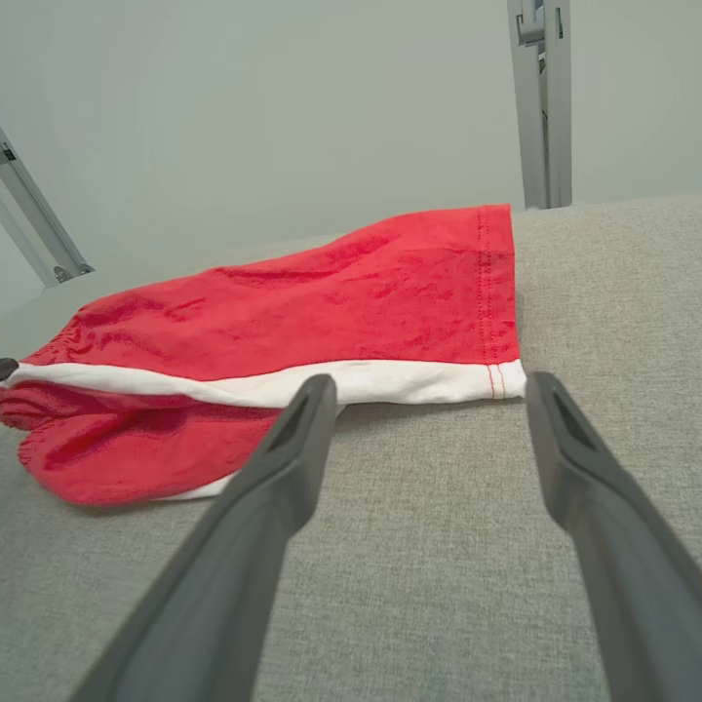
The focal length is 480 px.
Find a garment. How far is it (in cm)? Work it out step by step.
Pixel: (306, 301)
Opposite edges: (26, 432), (516, 298)
Size in the image = √((516 - 26)² + (432 - 298)²) = 508 px
Physical size ≈ 27.9 cm
Depth = focal length · physical size / size in the image = 480 · 27.9 / 508 = 26.4 cm
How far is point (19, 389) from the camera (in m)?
0.264
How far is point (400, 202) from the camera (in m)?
0.813
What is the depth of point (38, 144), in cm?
91.0
